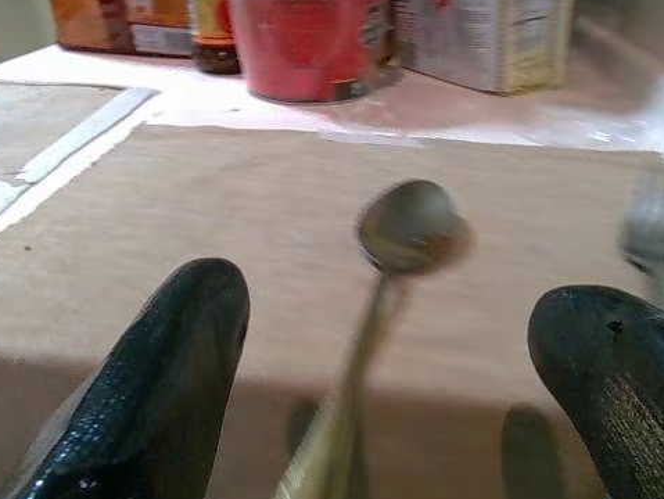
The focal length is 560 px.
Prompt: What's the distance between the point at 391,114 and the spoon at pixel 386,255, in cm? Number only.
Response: 21.6

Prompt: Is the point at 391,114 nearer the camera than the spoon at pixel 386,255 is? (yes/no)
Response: no

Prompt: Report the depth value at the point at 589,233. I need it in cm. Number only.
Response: 25.0

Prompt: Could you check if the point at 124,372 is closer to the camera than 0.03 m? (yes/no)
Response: no

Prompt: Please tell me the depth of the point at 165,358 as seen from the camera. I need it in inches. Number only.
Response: 2.8

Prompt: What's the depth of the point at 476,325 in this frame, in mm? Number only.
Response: 195

